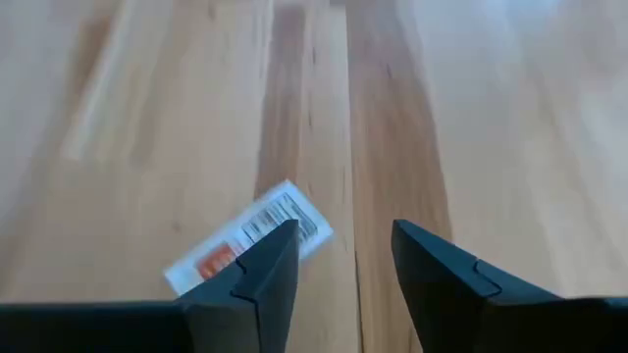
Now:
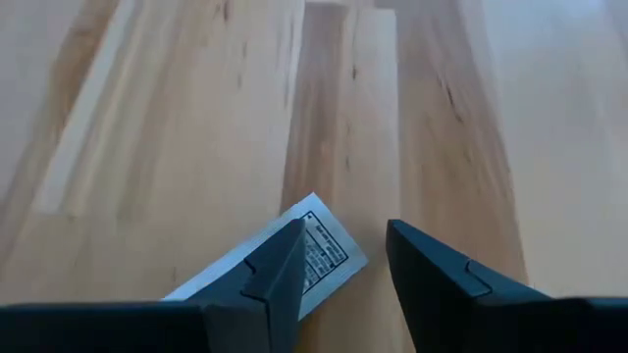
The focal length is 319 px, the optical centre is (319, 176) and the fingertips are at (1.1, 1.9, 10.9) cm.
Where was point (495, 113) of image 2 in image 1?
[425, 94]
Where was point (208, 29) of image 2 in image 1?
[197, 25]
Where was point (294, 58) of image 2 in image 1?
[266, 49]
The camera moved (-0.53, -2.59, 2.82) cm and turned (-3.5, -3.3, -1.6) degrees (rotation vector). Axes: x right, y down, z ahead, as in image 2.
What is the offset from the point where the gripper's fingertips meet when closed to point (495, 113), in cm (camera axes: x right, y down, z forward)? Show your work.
Same point in image 1: (425, 94)
Lens distortion: small
With the camera's turn undone = (425, 94) rotated by (3.5, 3.3, 1.6) degrees = (451, 74)
Shift in x = 451 - 495 = -44 px
Pixels from centre = 451 - 319 = 132 px
Depth = (focal length * move right - pixels from centre * move ahead) / shift = (319 * (-0.53) - 132 * 2.82) / (-44) = (-169.07 - 372.24) / (-44) = -541.31 / (-44) = 12.3 cm
Right of the camera = (x - centre x) * depth / focal length = (495 - 319) * 12.3 / 319 = 6.8 cm
Down from the camera = (y - centre y) * depth / focal length = (113 - 176) * 12.3 / 319 = -2.4 cm
From the fingertips = (right, down, depth) - fingertips = (6.8, -2.4, 12.3) - (1.1, 1.9, 10.9) = (5.7, -4.3, 1.4) cm
Is that point where the fingertips would close? no
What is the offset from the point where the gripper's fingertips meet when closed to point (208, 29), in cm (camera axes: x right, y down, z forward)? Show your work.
Same point in image 1: (197, 25)
Lens distortion: small
With the camera's turn undone = (197, 25) rotated by (3.5, 3.3, 1.6) degrees = (219, 1)
Shift in y = 1 - 29 = -28 px
Pixels from centre = 1 - 176 = -175 px
Depth = (focal length * move down - pixels from centre * move ahead) / shift = (319 * (-2.59) - (-175) * 2.82) / (-28) = (-826.21 - (-493.5)) / (-28) = -332.71 / (-28) = 11.9 cm
Right of the camera = (x - centre x) * depth / focal length = (208 - 319) * 11.9 / 319 = -4.1 cm
Down from the camera = (y - centre y) * depth / focal length = (29 - 176) * 11.9 / 319 = -5.5 cm
From the fingertips = (right, down, depth) - fingertips = (-4.1, -5.5, 11.9) - (1.1, 1.9, 10.9) = (-5.2, -7.4, 1.0) cm
Is that point where the fingertips would close? no
